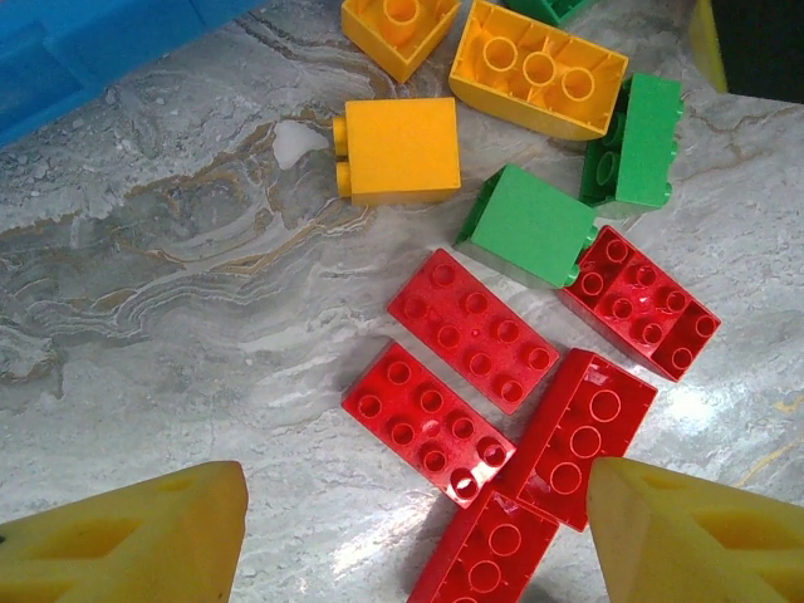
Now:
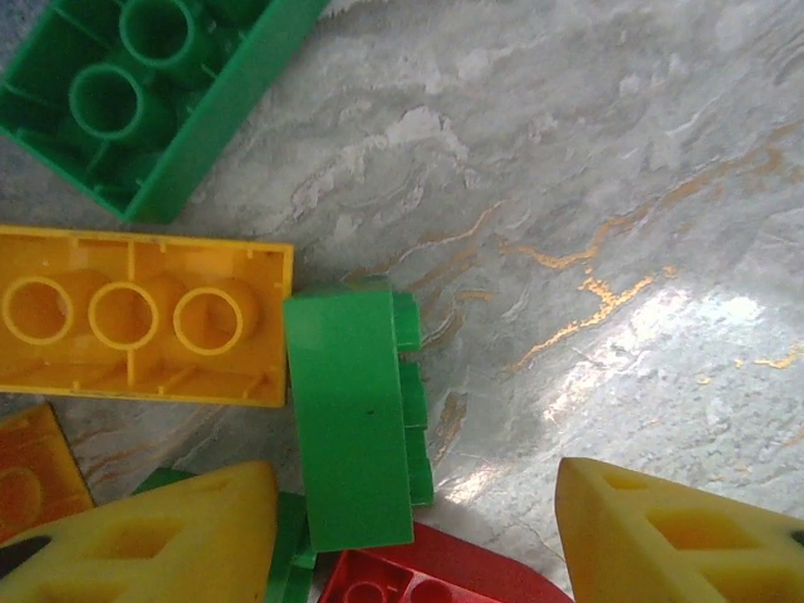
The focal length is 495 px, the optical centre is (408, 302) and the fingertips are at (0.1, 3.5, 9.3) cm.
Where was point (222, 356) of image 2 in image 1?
[580, 103]
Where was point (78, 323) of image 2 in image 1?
[520, 64]
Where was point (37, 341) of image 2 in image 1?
[495, 68]
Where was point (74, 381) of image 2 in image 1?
[511, 91]
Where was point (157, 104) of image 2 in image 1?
out of view
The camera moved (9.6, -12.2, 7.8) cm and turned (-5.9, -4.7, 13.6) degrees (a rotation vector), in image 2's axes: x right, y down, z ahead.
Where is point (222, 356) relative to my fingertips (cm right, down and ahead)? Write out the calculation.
Match in image 1: (580, 103)
Lens distortion: small
With the camera's turn undone = (580, 103) rotated by (5.9, 4.7, -13.6) degrees = (574, -9)
Shift in y = -9 - 356 = -365 px
Pixels from centre = -9 - 302 = -311 px
Depth = (focal length × move down - pixels from centre × move ahead) / shift = (495 × (-12.2) - (-311) × 7.8) / (-365) = (-6039 - (-2425.8)) / (-365) = -3613.2 / (-365) = 9.9 cm
Right of the camera = (x - centre x) × depth / focal length = (222 - 408) × 9.9 / 495 = -3.7 cm
Down from the camera = (y - centre y) × depth / focal length = (356 - 302) × 9.9 / 495 = 1.1 cm
Offset = (right, down, depth) - fingertips = (-3.7, 1.1, 9.9) - (0.1, 3.5, 9.3) = (-3.8, -2.4, 0.6) cm
Would closing now pinch that exact spot? no
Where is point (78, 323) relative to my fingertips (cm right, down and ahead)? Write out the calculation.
Match in image 1: (520, 64)
Lens distortion: small
With the camera's turn undone = (520, 64) rotated by (5.9, 4.7, -13.6) degrees = (501, -34)
Shift in x = 501 - 78 = 423 px
Pixels from centre = 501 - 408 = 93 px
Depth = (focal length × move right - pixels from centre × move ahead) / shift = (495 × 9.6 - 93 × 7.8) / 423 = (4752 - 725.4) / 423 = 4026.6 / 423 = 9.5 cm
Right of the camera = (x - centre x) × depth / focal length = (78 - 408) × 9.5 / 495 = -6.3 cm
Down from the camera = (y - centre y) × depth / focal length = (323 - 302) × 9.5 / 495 = 0.4 cm
Offset = (right, down, depth) - fingertips = (-6.3, 0.4, 9.5) - (0.1, 3.5, 9.3) = (-6.4, -3.1, 0.2) cm
Would closing now pinch that exact spot? no
